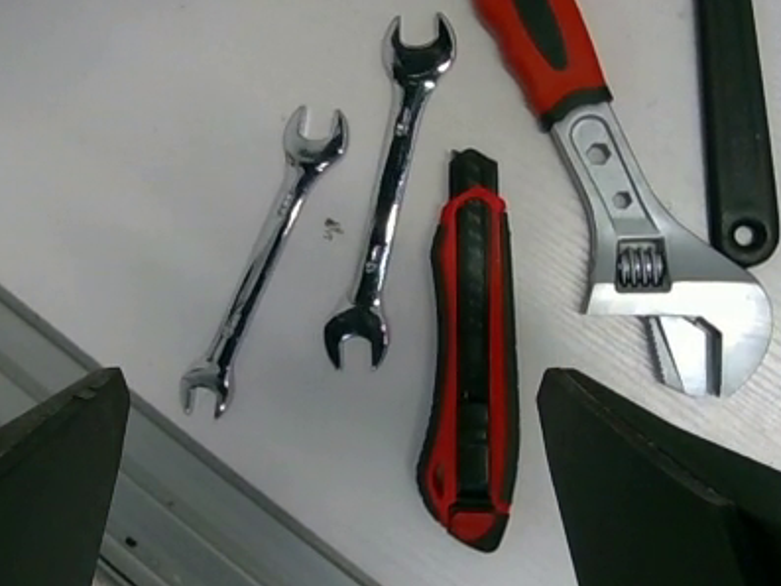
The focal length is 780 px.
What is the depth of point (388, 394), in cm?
33.1
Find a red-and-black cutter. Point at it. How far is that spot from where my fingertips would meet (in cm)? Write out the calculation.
Where the fingertips would meet: pixel (329, 386), depth ≈ 14.9 cm
Red-and-black cutter: pixel (469, 465), depth ≈ 30.4 cm
Forward = object depth - fingertip depth = 30.4 - 14.9 = 15.5 cm
Right of the fingertips ≈ 5.3 cm
Down from the fingertips ≈ 5.5 cm
Straight-line distance = √(forward² + right² + down²) = √(15.5² + 5.3² + 5.5²) = 17.3 cm
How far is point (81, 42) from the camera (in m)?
0.375
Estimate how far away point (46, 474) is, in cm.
10.8
